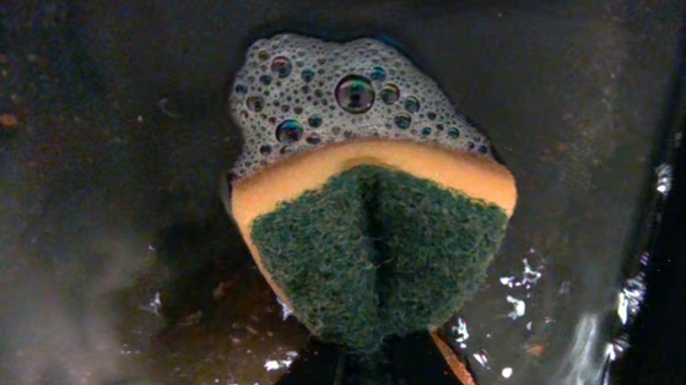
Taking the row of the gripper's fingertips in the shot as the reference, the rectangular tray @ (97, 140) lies above it.
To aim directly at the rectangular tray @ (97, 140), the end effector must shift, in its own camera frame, up.
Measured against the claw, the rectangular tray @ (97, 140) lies left.
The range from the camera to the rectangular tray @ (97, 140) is 7.8 cm.
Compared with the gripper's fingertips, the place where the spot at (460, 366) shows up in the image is lower.
